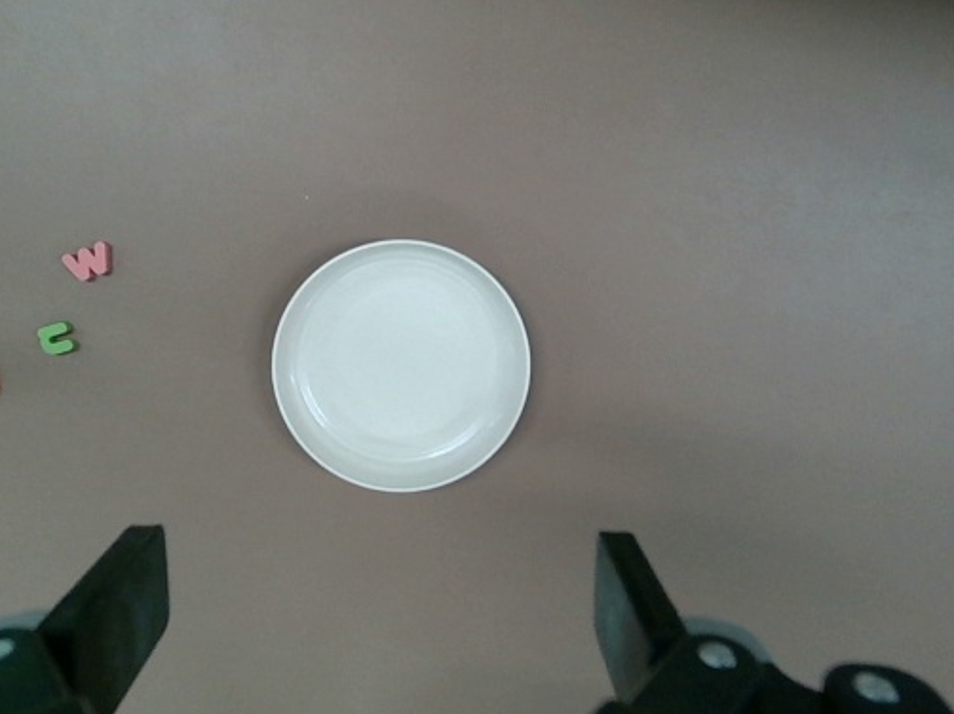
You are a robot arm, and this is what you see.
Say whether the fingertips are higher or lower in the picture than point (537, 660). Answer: higher
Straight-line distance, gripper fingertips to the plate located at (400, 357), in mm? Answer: ~421 mm
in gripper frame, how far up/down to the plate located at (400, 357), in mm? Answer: down: 51 mm
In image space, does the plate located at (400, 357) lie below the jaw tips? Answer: no
